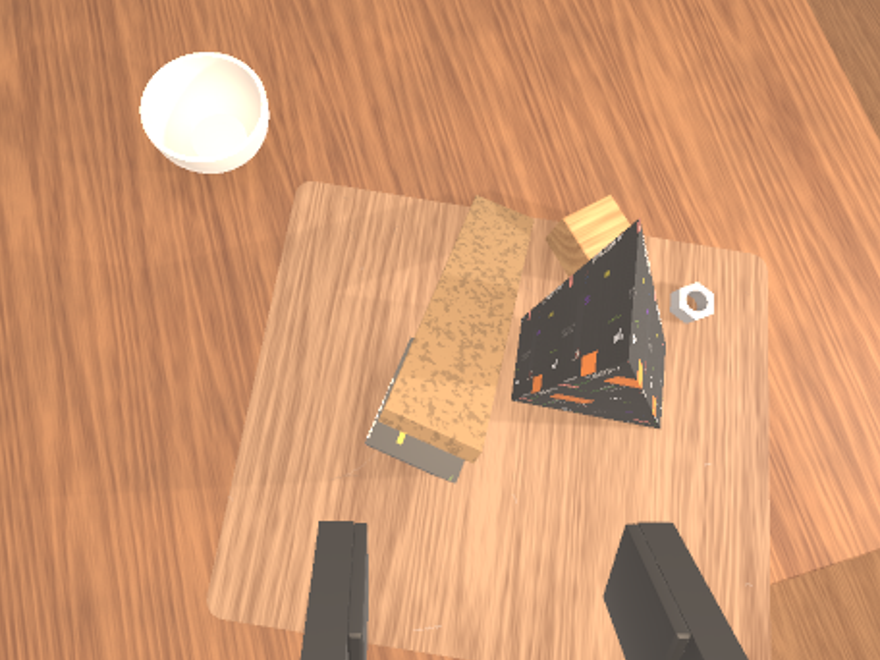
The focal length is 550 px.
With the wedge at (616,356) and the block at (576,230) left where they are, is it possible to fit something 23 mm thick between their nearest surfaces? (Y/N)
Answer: Y.
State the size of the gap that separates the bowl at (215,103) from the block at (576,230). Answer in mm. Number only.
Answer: 224
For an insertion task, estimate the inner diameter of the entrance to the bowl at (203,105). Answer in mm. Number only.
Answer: 83
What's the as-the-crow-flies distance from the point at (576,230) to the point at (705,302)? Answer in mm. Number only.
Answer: 118
